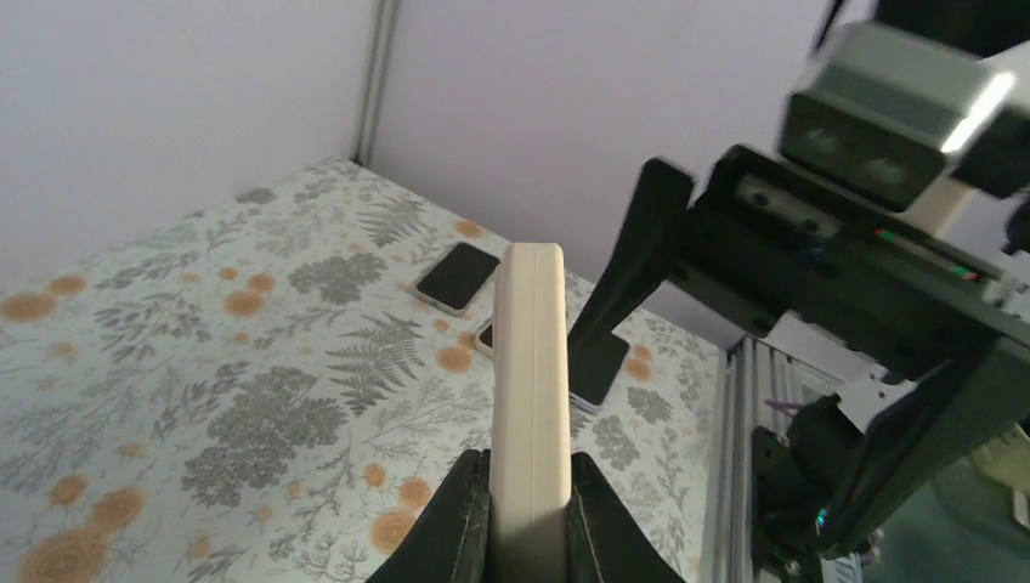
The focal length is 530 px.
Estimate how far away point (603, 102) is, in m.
0.762
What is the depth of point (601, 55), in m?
0.733
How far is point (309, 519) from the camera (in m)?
0.421
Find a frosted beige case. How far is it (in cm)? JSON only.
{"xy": [531, 464], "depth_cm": 7.7}
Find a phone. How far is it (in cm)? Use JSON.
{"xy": [448, 284], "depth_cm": 70.5}
